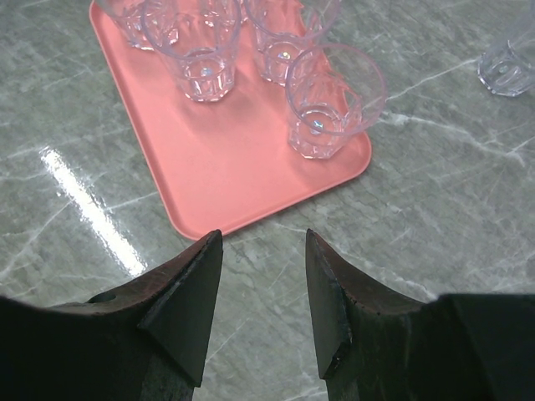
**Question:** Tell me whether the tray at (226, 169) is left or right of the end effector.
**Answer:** left

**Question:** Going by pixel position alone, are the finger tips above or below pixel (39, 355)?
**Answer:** above

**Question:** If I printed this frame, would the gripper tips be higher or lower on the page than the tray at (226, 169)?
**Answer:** lower

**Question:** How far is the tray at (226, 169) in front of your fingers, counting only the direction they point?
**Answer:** approximately 6.3 inches

